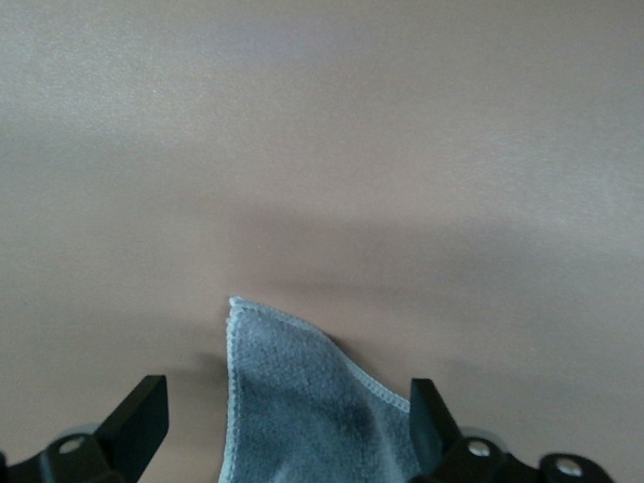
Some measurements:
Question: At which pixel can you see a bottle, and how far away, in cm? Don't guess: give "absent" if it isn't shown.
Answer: absent

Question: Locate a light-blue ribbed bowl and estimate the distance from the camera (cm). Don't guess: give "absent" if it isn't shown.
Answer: absent

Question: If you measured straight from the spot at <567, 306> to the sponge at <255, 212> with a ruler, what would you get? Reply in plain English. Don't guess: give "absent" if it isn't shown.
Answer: absent

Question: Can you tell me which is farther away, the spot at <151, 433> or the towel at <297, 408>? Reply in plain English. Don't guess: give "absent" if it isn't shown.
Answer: The towel at <297, 408> is farther.

